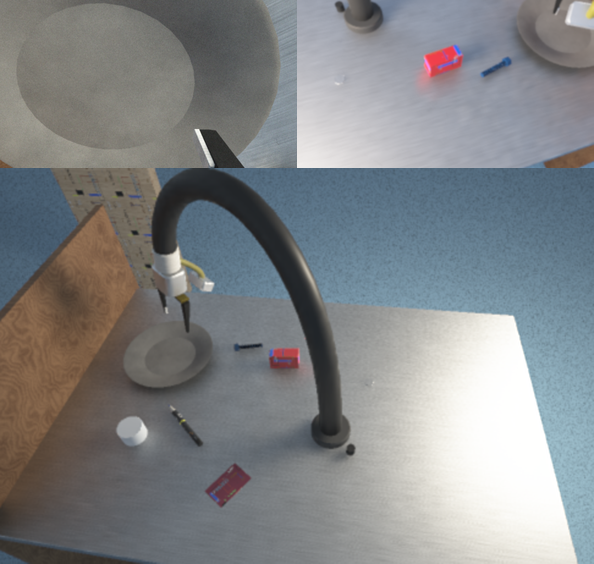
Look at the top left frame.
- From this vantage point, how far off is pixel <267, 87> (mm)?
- 193 mm
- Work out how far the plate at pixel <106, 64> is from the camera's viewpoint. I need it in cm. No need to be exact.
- 20 cm
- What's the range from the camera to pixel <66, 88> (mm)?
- 209 mm
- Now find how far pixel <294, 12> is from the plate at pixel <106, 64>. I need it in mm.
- 124 mm
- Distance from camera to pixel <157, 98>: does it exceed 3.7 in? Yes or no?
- yes
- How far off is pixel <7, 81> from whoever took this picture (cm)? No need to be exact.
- 20 cm
